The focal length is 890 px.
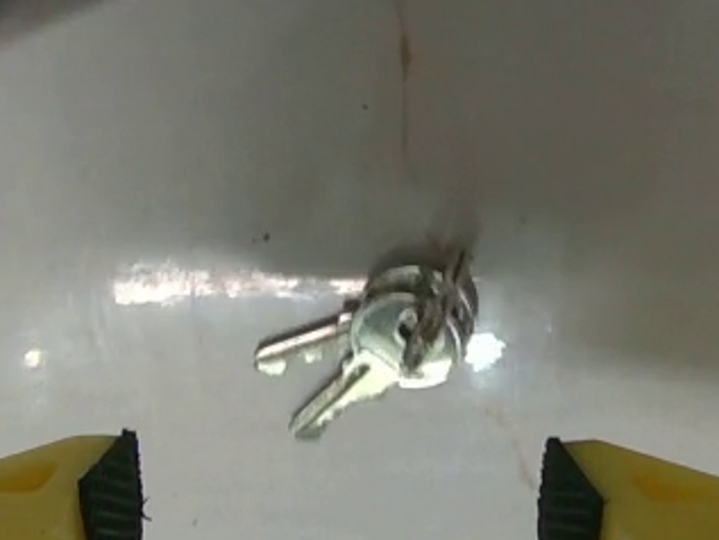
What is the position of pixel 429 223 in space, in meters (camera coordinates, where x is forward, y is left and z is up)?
(0.106, -0.008, 0.006)

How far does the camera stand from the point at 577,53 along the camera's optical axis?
9.3cm

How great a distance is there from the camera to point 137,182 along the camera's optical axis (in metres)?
0.112

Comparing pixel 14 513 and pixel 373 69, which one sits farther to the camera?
pixel 373 69

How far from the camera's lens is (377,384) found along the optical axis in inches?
4.64

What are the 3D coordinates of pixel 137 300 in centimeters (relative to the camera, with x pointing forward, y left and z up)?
(12.0, 3.0, -0.4)

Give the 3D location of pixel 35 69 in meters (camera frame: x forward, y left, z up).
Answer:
(0.107, 0.040, 0.025)

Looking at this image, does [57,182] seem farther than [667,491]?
Yes

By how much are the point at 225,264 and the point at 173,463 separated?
0.115 ft

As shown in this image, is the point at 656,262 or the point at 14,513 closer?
the point at 14,513

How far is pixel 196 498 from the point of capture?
0.134 m

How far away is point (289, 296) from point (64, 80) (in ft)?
0.128

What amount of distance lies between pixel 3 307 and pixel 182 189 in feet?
0.116

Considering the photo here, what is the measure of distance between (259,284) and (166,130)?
0.023m

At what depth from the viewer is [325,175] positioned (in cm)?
10.6

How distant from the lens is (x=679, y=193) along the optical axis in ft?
0.323

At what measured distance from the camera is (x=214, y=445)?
0.422ft

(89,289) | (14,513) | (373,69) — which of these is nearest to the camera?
(14,513)

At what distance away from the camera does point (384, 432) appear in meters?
0.122

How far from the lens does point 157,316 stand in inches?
4.75

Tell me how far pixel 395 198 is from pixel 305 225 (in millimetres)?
12

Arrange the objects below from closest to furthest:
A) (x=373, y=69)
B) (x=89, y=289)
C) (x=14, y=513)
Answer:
1. (x=14, y=513)
2. (x=373, y=69)
3. (x=89, y=289)

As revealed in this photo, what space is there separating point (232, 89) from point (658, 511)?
63 millimetres
